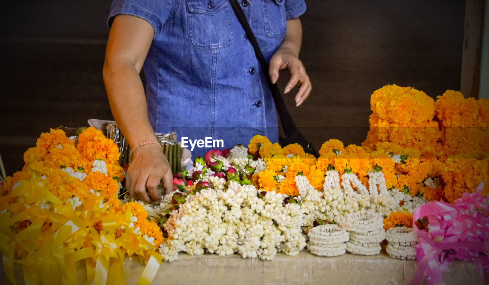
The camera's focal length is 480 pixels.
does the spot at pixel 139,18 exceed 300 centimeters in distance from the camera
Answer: no
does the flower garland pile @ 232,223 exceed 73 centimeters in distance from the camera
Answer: yes
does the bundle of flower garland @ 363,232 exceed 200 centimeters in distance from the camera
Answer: no
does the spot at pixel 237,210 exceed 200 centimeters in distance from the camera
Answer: no
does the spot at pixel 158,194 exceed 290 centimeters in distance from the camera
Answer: no
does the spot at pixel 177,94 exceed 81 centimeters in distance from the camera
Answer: yes
